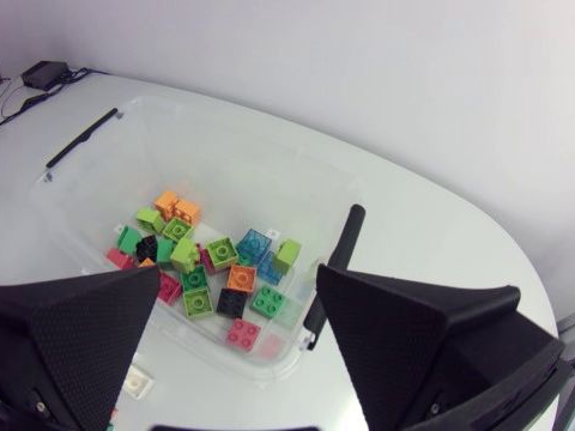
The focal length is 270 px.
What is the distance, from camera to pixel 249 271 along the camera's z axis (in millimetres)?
333

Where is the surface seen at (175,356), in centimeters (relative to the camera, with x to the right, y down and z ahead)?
(-12.7, 17.3, 27.7)

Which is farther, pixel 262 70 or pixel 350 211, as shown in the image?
pixel 262 70

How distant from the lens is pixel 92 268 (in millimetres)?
156

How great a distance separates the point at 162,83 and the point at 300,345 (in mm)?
706

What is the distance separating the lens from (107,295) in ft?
0.19

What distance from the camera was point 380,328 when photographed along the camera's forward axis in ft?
0.22

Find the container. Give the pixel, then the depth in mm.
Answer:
(86,180), 242 mm

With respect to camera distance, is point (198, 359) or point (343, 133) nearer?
point (198, 359)

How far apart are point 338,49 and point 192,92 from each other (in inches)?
14.42

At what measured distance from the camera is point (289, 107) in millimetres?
545

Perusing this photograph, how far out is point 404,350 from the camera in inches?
2.26

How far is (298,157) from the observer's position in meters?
0.25

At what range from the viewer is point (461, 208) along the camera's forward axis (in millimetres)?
491

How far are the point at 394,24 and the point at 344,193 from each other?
0.32m

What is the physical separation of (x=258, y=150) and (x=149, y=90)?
518 millimetres

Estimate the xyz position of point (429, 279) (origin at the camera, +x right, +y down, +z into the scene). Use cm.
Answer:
(23.2, 10.3, 39.0)

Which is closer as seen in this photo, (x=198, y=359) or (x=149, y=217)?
(x=198, y=359)
